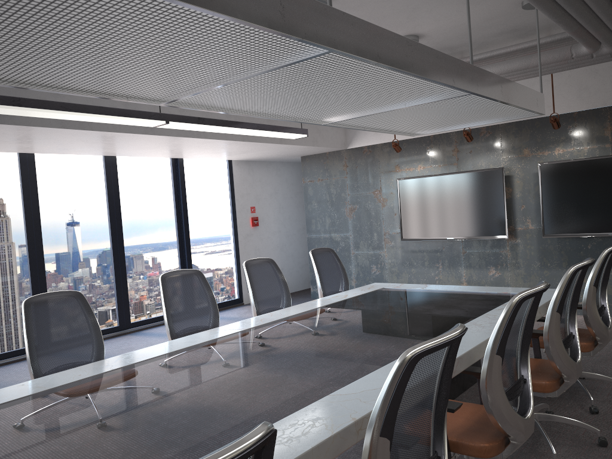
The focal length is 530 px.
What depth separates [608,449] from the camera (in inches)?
126

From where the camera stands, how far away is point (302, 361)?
9.58 ft

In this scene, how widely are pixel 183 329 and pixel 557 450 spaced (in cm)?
274

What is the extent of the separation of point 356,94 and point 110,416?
240 cm

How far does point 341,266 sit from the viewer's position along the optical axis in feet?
18.8

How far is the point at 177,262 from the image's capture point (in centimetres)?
844

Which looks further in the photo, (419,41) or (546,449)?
(419,41)

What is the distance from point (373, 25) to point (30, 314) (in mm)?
2647

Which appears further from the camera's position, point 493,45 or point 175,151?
point 175,151

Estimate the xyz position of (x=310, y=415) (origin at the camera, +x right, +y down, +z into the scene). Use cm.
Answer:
(2, 75, 213)

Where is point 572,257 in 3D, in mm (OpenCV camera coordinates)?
(3362, 350, 6677)

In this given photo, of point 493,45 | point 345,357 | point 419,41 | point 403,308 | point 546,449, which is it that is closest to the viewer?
point 345,357

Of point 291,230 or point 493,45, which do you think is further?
point 291,230

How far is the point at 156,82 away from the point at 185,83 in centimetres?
16

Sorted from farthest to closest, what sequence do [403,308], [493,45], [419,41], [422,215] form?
[422,215]
[493,45]
[419,41]
[403,308]

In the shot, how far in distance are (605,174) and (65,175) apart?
6.82 meters

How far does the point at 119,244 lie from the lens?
7661 millimetres

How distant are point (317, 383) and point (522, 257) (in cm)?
537

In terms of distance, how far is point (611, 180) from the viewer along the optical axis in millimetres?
6233

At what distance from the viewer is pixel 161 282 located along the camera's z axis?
418 cm

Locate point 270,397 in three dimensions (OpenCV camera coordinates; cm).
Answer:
(-16, 76, 238)

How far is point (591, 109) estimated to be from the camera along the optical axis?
253 inches

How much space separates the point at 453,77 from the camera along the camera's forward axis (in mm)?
3399
